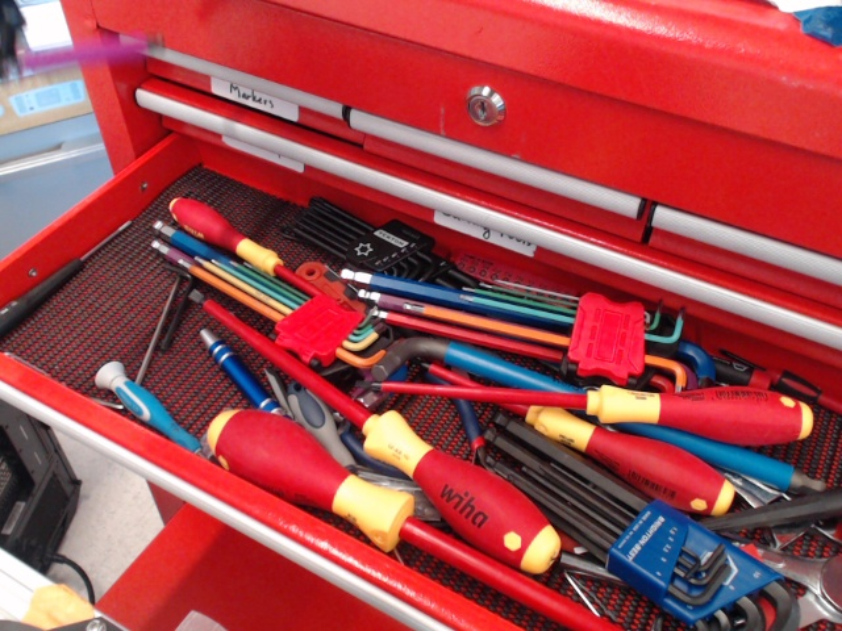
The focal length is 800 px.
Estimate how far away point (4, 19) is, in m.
0.31
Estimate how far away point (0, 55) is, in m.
0.32
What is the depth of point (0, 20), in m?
0.31
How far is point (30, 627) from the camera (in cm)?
26.2
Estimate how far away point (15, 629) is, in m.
0.26
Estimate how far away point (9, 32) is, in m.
0.32
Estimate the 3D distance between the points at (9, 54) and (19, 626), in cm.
21.9
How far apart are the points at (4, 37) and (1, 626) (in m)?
0.22
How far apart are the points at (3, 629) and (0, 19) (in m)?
0.22
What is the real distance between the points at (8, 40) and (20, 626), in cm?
22.1
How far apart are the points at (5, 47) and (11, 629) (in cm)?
22.0
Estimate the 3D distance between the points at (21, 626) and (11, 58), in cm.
21.9
